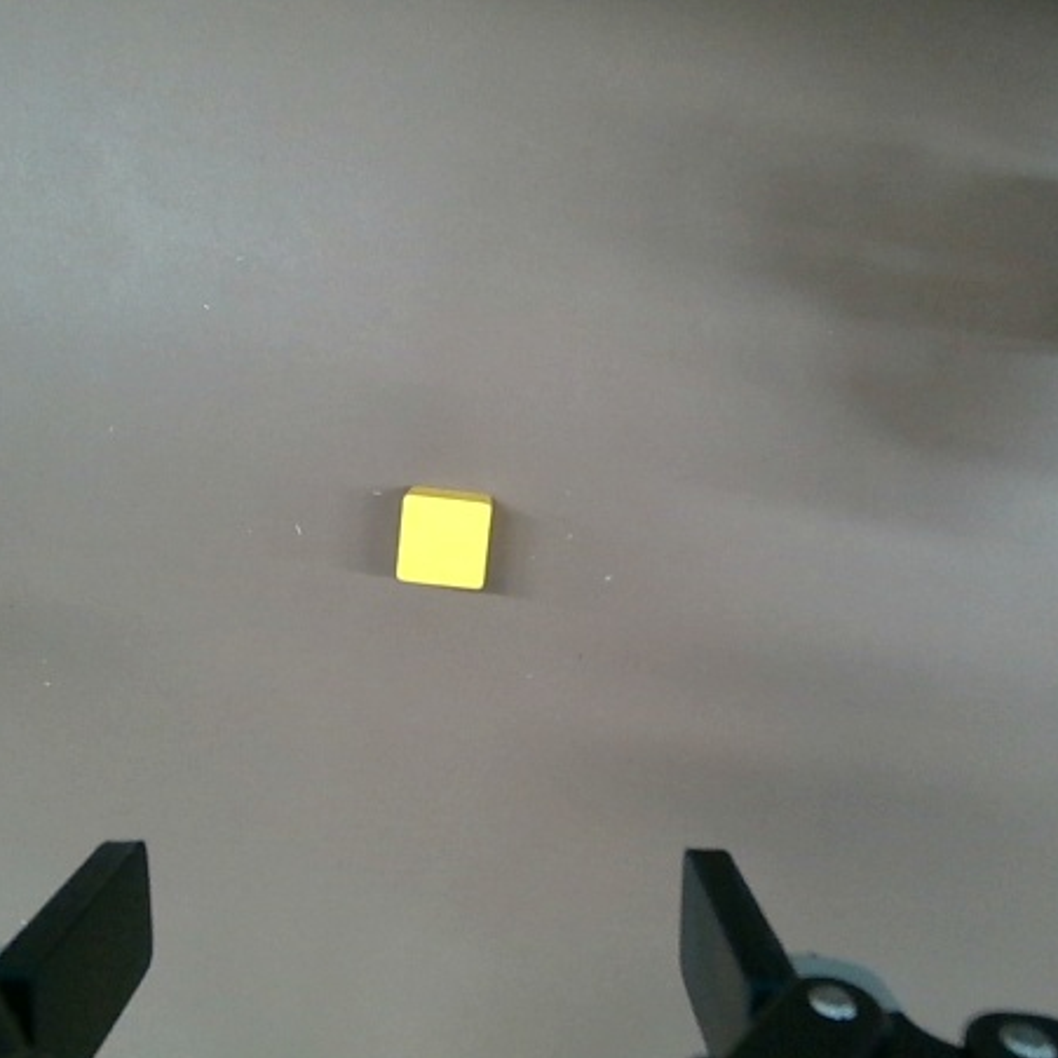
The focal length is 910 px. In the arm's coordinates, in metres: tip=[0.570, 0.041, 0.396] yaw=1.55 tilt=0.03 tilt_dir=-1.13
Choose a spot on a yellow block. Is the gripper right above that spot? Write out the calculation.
Yellow block: at (444, 524)
Spot straight below the gripper: (476, 567)
Offset right in the image ≈ -0.018 m
Offset up in the image ≈ 0.025 m
Image right, in the arm's axes = (cos(yaw), sin(yaw)) = (cos(1.55), sin(1.55)) = (0.021, 1.000)
Image up, in the arm's axes = (-sin(yaw), cos(yaw)) = (-1.000, 0.021)
Move = offset right · image right + offset up · image up = -0.018 · (0.021, 1.000) + 0.025 · (-1.000, 0.021) = (-0.025, -0.017) m
New position = tip + move = (0.570, 0.041) + (-0.025, -0.017) = (0.545, 0.024) m
Distance to move = √((-0.025)² + (-0.017)²) = 0.030 m
Lined up (within 0.02 m)? 0.030 ≥ 0.02, so no
